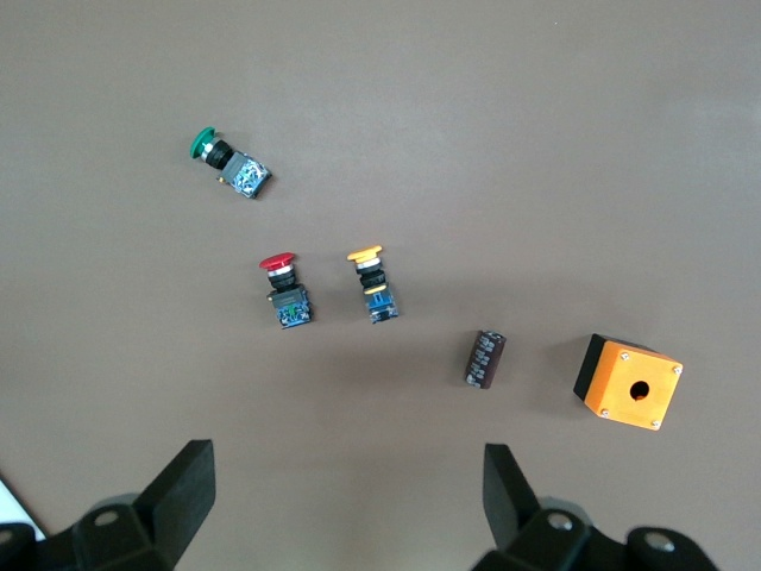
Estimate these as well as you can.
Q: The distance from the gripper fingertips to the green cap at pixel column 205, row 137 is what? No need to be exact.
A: 40 cm
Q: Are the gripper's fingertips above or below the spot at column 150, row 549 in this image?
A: above
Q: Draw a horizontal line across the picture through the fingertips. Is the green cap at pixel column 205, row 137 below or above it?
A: above
